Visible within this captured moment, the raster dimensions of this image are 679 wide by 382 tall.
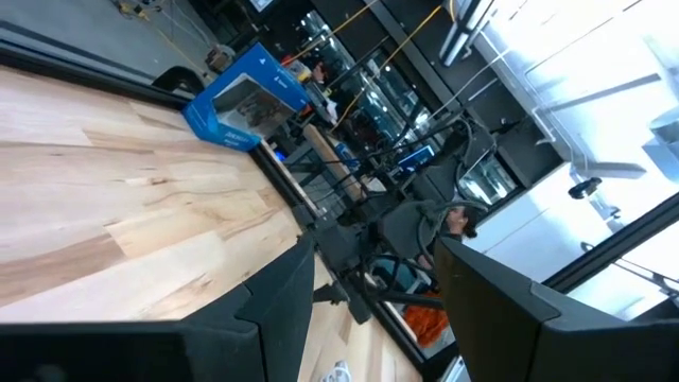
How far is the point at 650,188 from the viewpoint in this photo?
3566 mm

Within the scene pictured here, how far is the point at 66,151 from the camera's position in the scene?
0.321 meters

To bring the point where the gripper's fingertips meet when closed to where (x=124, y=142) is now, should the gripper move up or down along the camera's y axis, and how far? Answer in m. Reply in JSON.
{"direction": "up", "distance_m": 0.081}

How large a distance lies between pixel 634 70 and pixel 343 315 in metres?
3.861

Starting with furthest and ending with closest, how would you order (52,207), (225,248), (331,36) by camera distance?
(331,36) > (225,248) > (52,207)

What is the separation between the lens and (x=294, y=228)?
710 mm

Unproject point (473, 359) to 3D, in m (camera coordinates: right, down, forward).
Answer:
(0.031, 0.039, 0.081)

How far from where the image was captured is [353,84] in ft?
12.933

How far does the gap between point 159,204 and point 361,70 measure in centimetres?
386.0

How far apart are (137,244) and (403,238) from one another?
28.2 cm

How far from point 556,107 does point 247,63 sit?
4.492 metres

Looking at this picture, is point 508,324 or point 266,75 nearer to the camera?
point 508,324

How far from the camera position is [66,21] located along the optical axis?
2061 mm

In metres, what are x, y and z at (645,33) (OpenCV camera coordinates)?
(2.505, -1.333, 2.819)

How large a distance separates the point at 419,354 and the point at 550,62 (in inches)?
159.37

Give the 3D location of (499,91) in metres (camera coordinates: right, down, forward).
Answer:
(1.937, -1.273, 4.238)

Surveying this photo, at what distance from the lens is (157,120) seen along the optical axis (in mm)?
510

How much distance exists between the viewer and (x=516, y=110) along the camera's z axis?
424.9cm

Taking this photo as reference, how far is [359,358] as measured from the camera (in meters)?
0.567

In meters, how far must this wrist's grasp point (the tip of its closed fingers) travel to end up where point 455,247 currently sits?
0.026

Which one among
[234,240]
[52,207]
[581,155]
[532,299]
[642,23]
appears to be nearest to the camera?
[532,299]

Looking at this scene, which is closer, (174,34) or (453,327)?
(453,327)

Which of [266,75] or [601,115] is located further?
[601,115]

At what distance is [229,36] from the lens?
13.476 feet

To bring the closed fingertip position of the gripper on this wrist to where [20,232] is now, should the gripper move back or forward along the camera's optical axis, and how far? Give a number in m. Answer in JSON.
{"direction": "forward", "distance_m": 0.128}

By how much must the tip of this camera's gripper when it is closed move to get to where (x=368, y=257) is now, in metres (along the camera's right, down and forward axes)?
(0.023, 0.063, 0.338)

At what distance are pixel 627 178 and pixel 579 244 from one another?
3.141 ft
